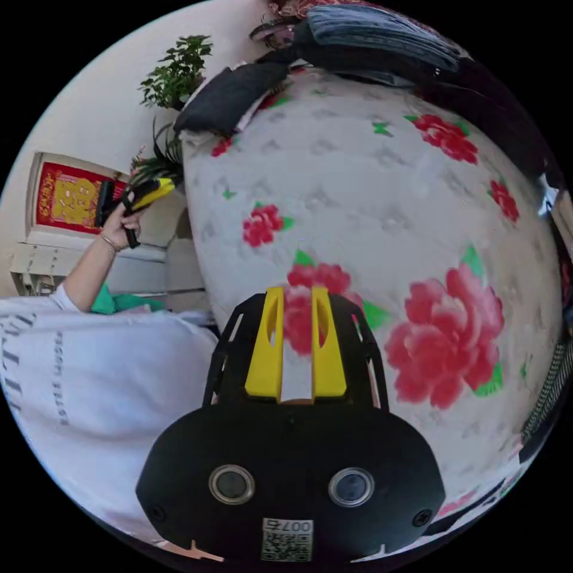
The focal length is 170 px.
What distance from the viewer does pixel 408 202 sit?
0.188 meters

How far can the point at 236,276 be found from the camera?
0.296m

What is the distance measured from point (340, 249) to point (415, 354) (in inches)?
7.08

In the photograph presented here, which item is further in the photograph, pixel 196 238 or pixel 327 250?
pixel 196 238

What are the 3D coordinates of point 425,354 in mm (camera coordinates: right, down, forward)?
(186, 82, 170)

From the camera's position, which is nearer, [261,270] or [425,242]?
[425,242]

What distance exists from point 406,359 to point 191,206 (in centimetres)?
57.2

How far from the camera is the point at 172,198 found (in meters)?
1.305

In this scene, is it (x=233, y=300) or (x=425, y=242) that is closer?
(x=425, y=242)

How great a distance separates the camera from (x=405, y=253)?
0.191 meters

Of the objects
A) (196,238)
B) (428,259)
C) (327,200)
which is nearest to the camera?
(428,259)

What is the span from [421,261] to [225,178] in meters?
0.437

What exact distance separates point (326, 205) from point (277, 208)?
3.38 inches

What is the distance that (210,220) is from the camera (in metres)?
0.340

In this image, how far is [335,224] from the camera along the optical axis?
232 millimetres

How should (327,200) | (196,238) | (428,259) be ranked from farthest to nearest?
1. (196,238)
2. (327,200)
3. (428,259)

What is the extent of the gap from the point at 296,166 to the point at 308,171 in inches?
1.24

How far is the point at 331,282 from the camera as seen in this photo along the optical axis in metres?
0.230

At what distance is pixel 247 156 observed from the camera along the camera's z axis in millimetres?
320

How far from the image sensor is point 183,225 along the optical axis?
122.5cm

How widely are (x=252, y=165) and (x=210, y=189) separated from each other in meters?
0.127

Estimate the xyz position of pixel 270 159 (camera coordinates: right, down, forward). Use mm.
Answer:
(-37, -287, 292)

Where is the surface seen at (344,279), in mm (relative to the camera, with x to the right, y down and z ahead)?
(79, -19, 222)
